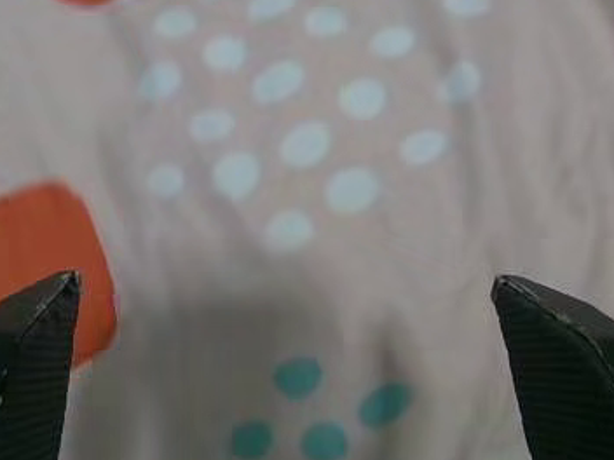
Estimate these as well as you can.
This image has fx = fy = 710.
Compute the depth of the point at 16,93 in camera coordinates.
206 millimeters
What's the camera's distance to the point at 276,321?
201 millimeters
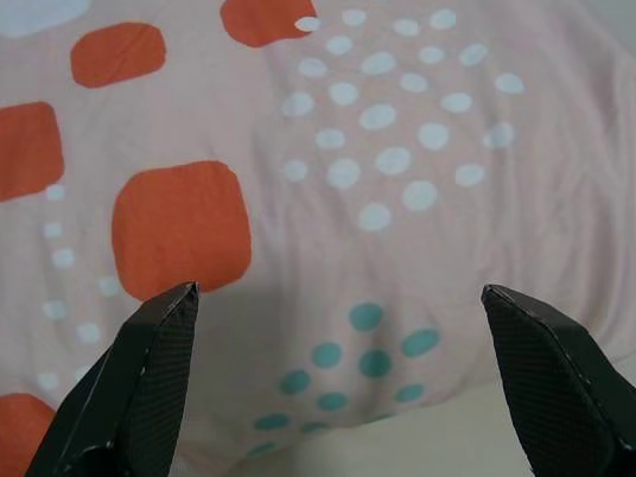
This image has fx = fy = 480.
Compute the depth of the point at 589,77 in camera coordinates.
218 millimeters
What's the camera's distance to the point at 552,262?
213 millimeters
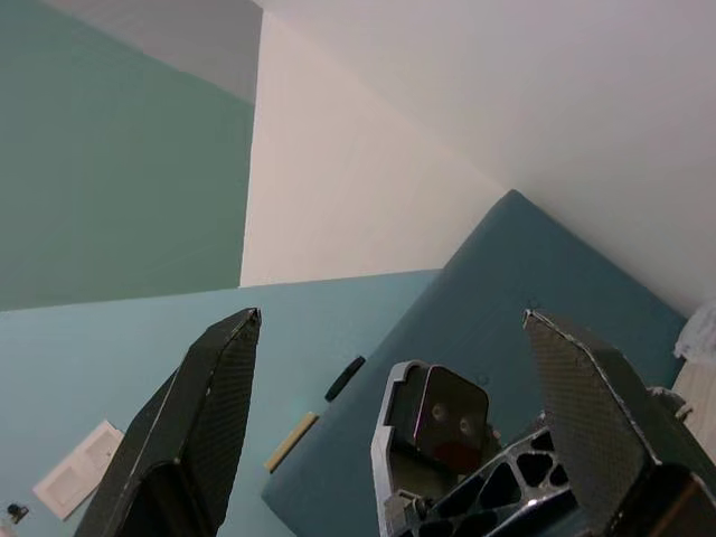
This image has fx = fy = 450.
Compute the depth of the point at 398,247 in camera coordinates.
997 millimeters
What's the camera's distance to the point at 399,198?
1016 millimeters
